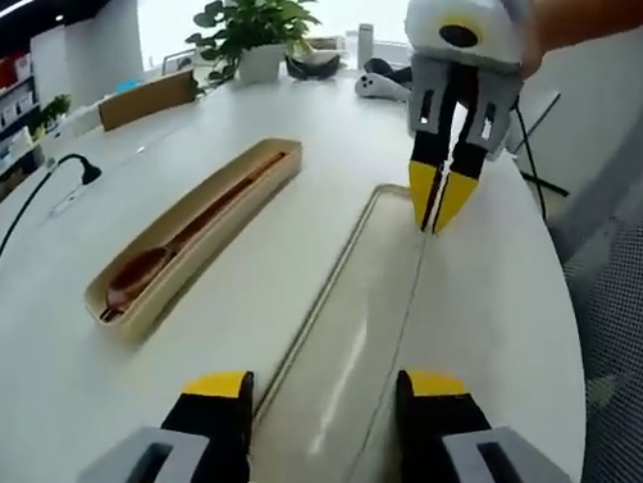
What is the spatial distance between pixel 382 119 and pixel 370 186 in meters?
0.229

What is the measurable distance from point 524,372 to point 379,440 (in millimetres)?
94

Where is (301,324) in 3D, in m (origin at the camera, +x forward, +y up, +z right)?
(0.145, -0.046, -0.011)

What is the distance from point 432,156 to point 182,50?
12.961ft

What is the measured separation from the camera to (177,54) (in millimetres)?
2194

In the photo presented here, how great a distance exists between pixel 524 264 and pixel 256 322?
20.2 cm

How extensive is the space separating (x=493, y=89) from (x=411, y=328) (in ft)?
0.529

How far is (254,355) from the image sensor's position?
13.0 centimetres

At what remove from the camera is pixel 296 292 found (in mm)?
160

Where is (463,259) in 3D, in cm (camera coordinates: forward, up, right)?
(17.8, -1.3, 10.2)

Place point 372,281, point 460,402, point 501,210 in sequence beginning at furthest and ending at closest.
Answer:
point 501,210 > point 372,281 > point 460,402

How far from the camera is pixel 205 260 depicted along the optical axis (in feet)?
0.576

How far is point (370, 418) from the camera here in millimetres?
105

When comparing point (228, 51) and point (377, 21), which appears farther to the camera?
point (377, 21)

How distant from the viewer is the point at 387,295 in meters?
0.158

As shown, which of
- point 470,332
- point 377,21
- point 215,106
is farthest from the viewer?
point 377,21

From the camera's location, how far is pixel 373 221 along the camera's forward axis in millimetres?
211

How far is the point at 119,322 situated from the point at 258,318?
0.287 feet

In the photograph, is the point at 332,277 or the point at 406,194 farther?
the point at 406,194

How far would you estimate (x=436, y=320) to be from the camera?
14.3 centimetres

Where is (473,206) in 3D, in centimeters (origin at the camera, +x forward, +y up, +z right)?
(22.8, 3.4, 14.4)

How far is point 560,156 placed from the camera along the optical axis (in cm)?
172.1

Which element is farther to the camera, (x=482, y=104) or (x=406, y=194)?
(x=406, y=194)
